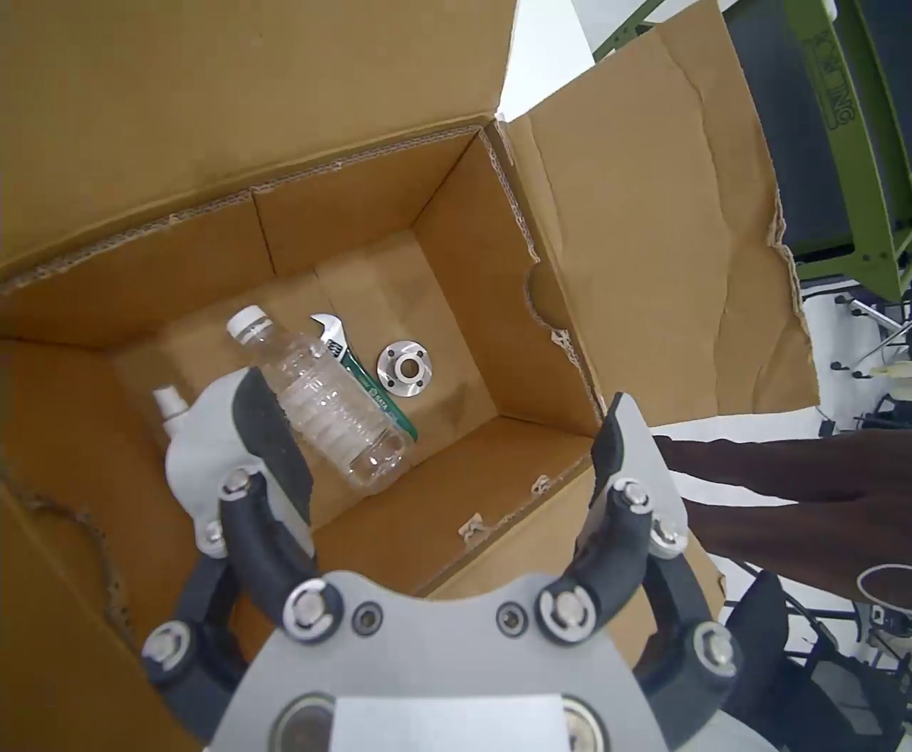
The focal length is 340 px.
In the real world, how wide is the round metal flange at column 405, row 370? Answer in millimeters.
Approximately 53 millimeters.
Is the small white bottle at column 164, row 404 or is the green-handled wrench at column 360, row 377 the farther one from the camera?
The green-handled wrench.
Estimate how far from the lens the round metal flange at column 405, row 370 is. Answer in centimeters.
Approximately 32.7 centimeters.
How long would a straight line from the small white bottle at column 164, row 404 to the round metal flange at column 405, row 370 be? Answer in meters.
Approximately 0.191 meters.
